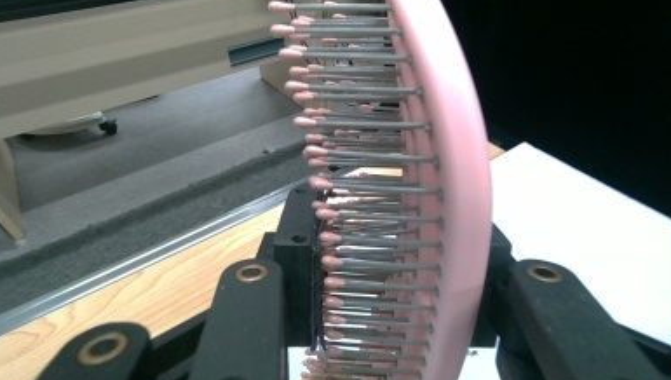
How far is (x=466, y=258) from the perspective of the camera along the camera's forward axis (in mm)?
71

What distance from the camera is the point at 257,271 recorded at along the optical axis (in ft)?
0.253

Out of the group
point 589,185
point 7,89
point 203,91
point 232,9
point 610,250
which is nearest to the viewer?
point 610,250

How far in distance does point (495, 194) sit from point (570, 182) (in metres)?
0.087

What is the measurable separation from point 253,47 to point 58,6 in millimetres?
682

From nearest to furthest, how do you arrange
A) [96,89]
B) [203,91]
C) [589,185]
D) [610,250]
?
[610,250]
[589,185]
[96,89]
[203,91]

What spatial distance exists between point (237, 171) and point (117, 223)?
1.435 feet

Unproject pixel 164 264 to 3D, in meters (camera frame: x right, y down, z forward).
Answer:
(-0.159, 0.069, 0.350)

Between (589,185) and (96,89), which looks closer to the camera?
(589,185)

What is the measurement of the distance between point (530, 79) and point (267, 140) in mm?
1031

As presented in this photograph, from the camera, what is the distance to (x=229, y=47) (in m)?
1.264

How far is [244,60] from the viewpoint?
52.08 inches

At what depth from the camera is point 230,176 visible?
1409mm

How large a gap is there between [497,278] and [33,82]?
50.53 inches

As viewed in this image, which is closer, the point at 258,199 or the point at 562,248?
the point at 562,248

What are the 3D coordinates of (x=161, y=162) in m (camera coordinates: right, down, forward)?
(-0.676, -0.105, 1.464)

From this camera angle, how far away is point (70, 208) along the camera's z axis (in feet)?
4.206

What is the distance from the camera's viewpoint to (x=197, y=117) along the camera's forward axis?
171.1 cm

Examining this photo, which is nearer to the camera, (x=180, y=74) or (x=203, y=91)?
(x=180, y=74)

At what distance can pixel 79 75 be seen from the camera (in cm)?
105.6

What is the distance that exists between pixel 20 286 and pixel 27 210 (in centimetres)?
34.1

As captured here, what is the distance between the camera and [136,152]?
151.8 centimetres

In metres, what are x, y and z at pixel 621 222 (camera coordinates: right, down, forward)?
(0.271, 0.031, 0.355)
